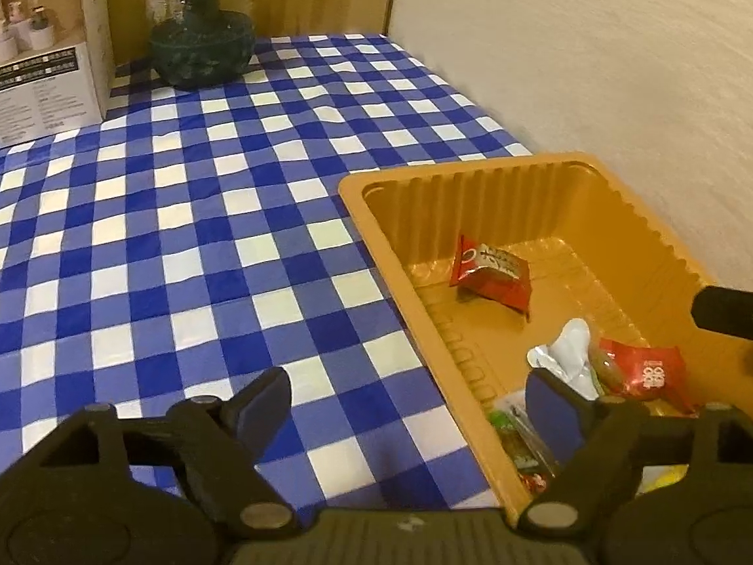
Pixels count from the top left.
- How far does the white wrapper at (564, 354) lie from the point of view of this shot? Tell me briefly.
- From the viewpoint of this photo, the white wrapper at (564, 354) is 0.275 m away.
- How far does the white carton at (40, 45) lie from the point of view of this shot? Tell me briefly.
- From the viewpoint of this photo, the white carton at (40, 45) is 0.333 m away.
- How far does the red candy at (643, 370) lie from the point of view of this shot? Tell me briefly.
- From the viewpoint of this photo, the red candy at (643, 370) is 0.272 m away.
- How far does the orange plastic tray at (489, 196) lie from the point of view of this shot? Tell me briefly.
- From the viewpoint of this photo, the orange plastic tray at (489, 196) is 0.343 m away.
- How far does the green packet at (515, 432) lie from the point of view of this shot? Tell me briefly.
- From the viewpoint of this photo, the green packet at (515, 432) is 0.242 m away.
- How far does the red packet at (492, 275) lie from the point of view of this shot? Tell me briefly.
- From the viewpoint of this photo, the red packet at (492, 275) is 0.315 m away.
